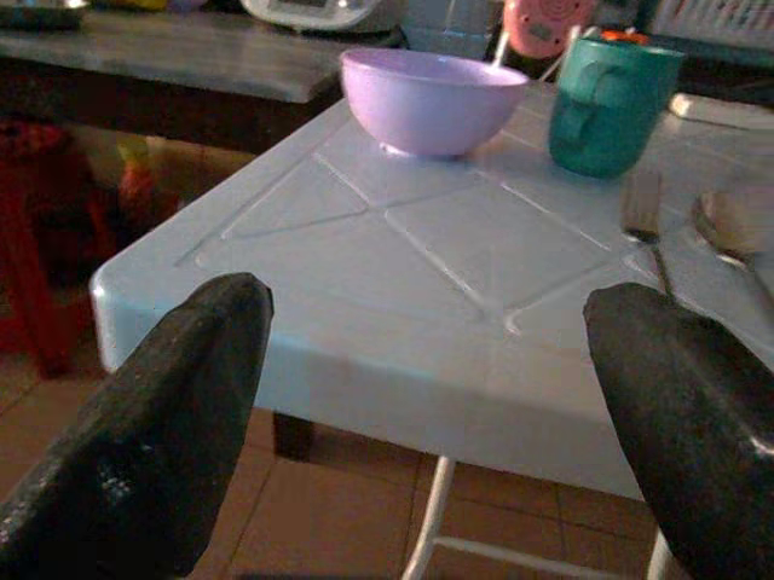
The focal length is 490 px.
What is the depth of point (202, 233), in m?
0.218
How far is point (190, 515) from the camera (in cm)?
6.6
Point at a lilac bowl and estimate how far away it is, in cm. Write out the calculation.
Position in the image: (426, 103)
Edge pixels: (345, 94), (510, 115)
Size in the image = sqrt((510 - 345)^2 + (115 - 94)^2) = 166 px
Physical size ≈ 11.8 cm
Depth = focal length * physical size / size in the image = 490 * 11.8 / 166 = 34.8 cm
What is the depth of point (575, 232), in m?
0.262
